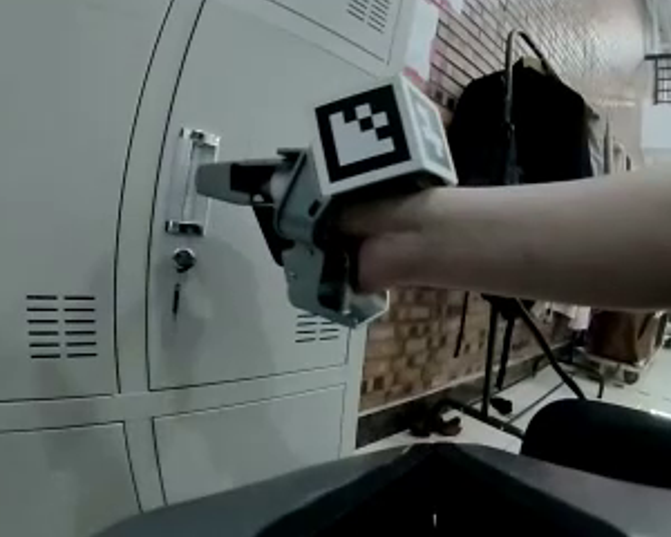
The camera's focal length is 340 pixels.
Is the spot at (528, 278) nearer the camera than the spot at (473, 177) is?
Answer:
Yes
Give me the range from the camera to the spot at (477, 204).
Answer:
17.4 cm
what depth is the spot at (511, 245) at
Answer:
16.2 cm
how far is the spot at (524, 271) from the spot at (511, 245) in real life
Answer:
1.7 cm
